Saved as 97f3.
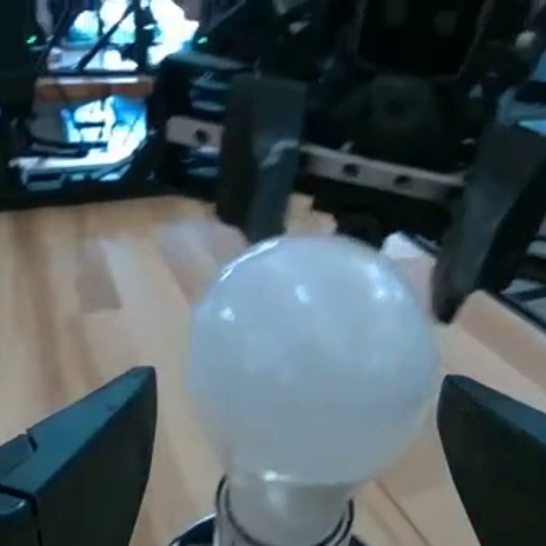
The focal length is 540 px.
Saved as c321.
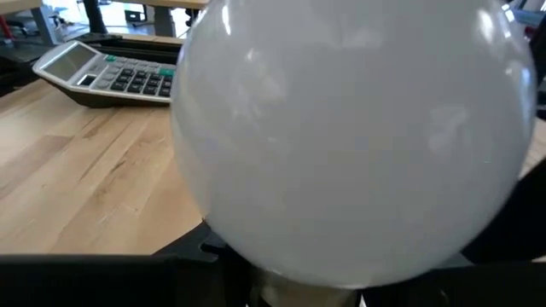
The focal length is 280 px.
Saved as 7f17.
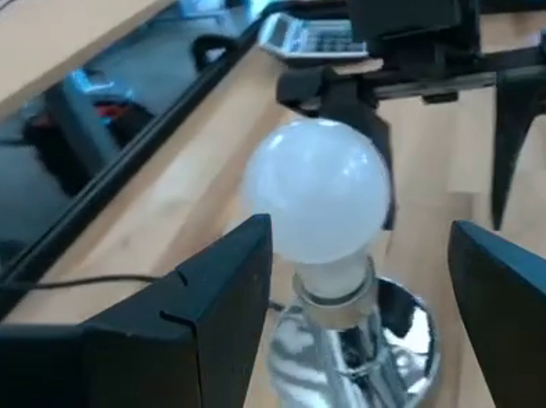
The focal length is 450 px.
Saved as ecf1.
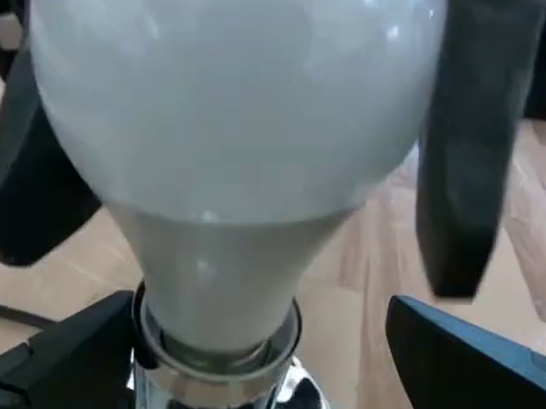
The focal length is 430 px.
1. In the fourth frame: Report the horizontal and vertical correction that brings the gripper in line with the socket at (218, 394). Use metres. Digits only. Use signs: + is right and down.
[-0.011, +0.007]
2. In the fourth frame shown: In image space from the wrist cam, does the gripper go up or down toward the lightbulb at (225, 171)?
up
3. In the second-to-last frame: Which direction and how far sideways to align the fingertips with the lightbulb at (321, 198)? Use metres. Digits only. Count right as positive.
-0.010
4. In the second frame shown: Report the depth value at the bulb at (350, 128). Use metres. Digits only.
0.046
